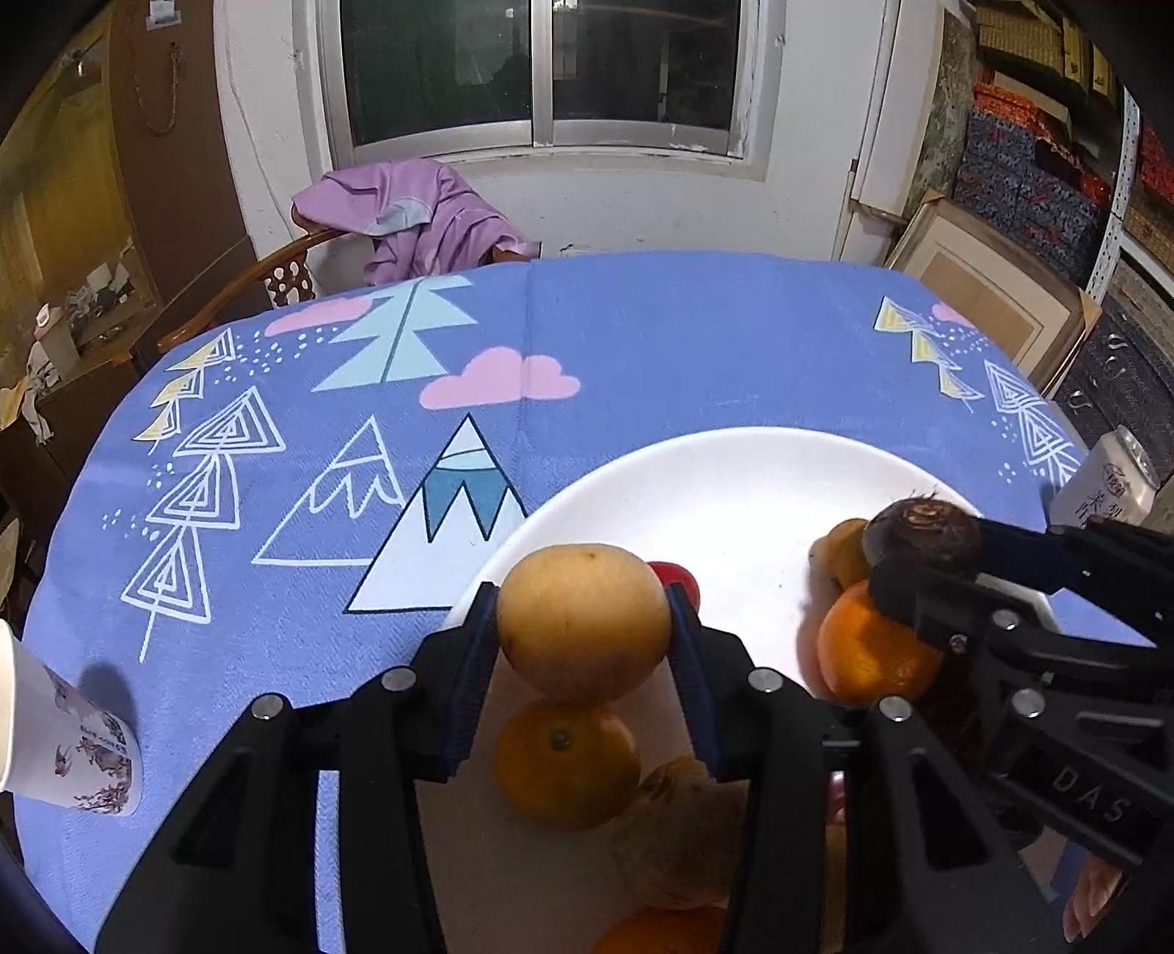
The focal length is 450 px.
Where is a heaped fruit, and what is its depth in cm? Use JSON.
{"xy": [585, 624], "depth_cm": 9.8}
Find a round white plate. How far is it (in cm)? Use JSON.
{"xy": [735, 505], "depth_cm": 16.9}
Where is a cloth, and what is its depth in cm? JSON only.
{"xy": [430, 223], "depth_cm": 68.3}
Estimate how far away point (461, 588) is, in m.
0.166
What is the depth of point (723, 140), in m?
0.946
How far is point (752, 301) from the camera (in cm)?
30.6
